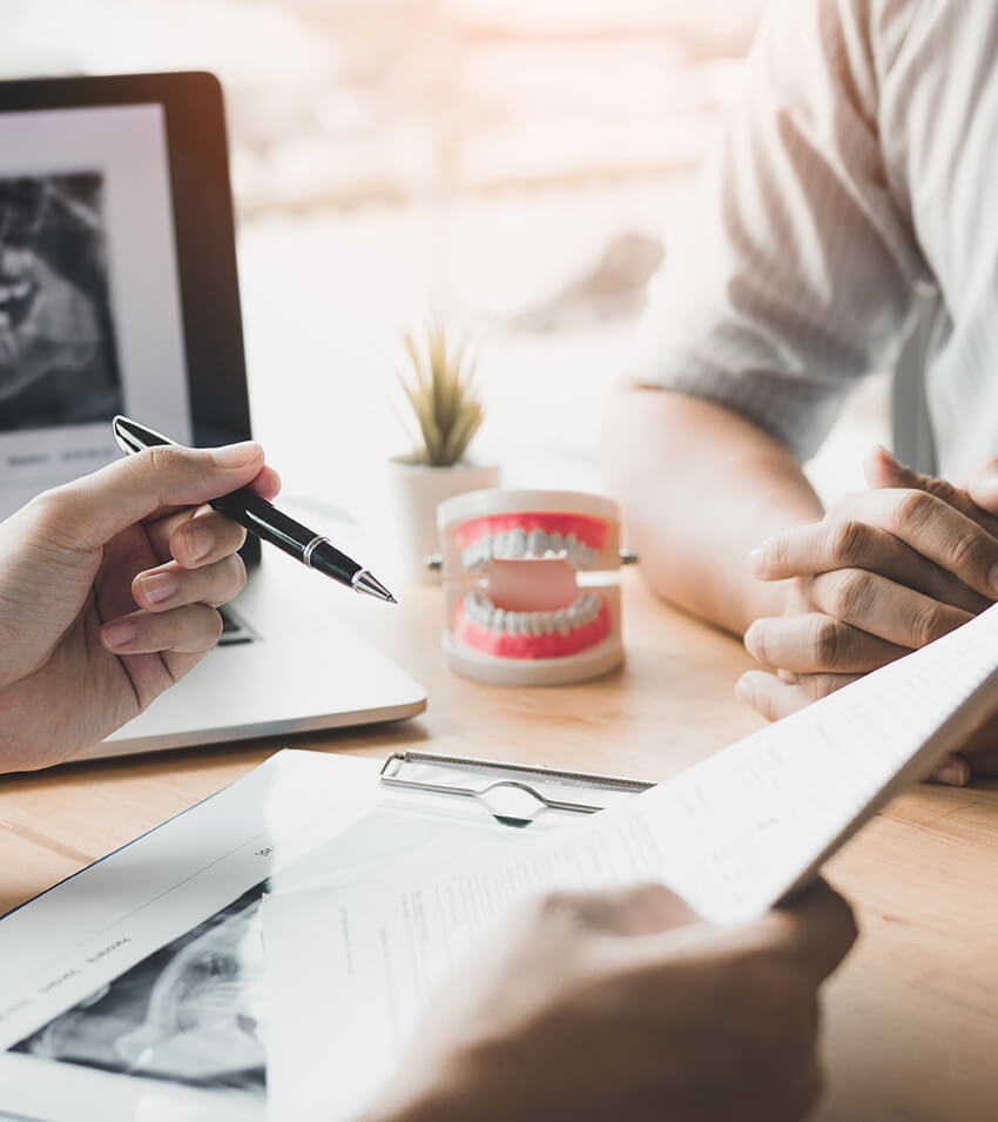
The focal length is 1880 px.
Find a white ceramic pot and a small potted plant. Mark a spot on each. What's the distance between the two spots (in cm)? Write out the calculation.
White ceramic pot: pixel (424, 505), depth ≈ 96.0 cm
Small potted plant: pixel (435, 442), depth ≈ 97.2 cm
Difference across the image ≈ 3.4 cm
Depth difference = 97.2 - 96.0 = 1.2 cm
Straight-line distance = sqrt(difference across the image^2 + depth difference^2) = sqrt(3.4^2 + 1.2^2) = 3.6 cm
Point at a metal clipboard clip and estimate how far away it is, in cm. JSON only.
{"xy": [508, 785], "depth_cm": 69.5}
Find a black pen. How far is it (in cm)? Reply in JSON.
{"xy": [267, 522], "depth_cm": 71.0}
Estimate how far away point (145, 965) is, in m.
0.60
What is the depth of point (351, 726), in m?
0.77
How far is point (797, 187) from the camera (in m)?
1.02
